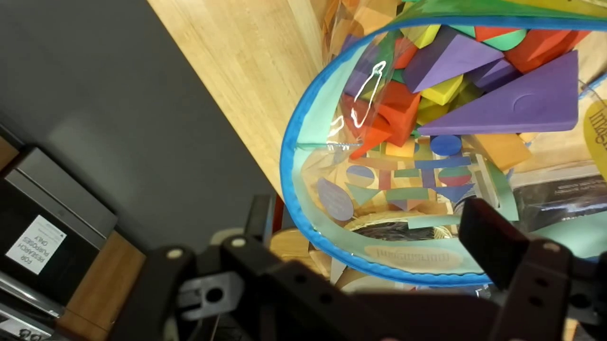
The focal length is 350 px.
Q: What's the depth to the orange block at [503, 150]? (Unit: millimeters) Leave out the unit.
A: 398
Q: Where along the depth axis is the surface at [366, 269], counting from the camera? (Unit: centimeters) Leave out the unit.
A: 35.1
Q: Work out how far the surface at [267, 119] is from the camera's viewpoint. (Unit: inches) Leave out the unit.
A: 22.4
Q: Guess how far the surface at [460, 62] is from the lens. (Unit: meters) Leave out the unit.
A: 0.364
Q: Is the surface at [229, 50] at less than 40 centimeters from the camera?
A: No.
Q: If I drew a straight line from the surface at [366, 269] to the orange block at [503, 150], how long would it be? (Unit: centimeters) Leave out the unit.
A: 21.1
